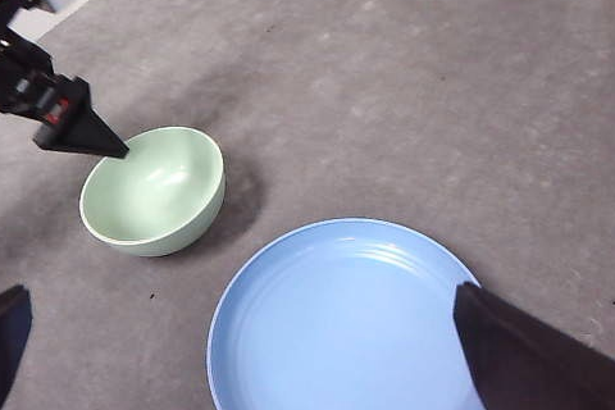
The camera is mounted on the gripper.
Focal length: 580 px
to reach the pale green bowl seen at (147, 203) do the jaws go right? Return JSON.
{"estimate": false}
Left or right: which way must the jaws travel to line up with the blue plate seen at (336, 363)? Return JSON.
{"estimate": "right"}
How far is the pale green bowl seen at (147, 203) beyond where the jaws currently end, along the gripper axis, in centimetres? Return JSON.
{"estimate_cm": 40.7}
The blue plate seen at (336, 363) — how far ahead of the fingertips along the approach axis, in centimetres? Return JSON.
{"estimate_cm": 22.6}
